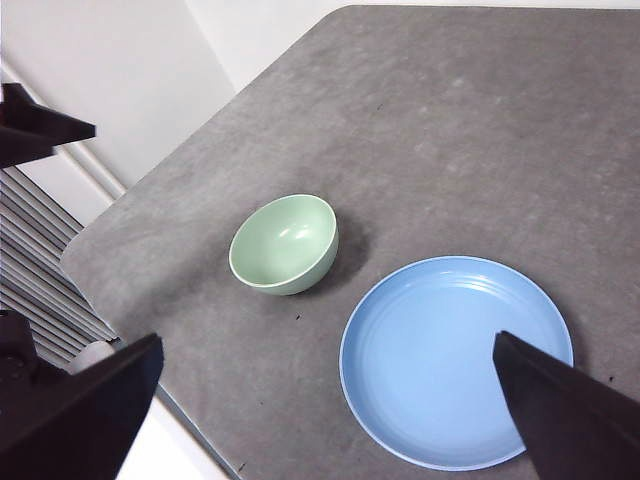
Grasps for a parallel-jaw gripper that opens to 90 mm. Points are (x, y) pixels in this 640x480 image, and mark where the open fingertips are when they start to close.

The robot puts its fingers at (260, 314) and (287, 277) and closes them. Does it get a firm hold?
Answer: Yes

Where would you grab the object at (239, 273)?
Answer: [[235, 281], [260, 258]]

